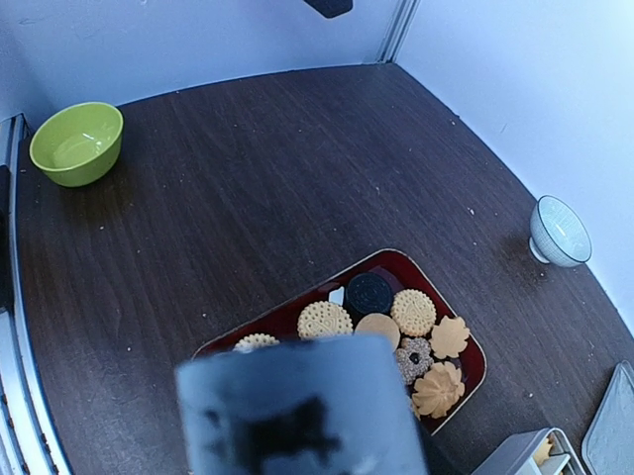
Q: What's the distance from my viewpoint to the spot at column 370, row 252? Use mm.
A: 352 mm
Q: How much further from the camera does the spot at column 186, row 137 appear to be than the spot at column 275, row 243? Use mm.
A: 53 mm
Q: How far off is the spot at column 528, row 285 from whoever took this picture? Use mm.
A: 383 mm
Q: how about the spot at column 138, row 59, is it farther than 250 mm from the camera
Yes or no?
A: Yes
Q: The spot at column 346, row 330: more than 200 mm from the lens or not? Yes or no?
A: Yes
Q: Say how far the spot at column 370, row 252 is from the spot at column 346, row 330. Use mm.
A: 99 mm
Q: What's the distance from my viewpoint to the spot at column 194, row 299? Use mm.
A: 278 mm
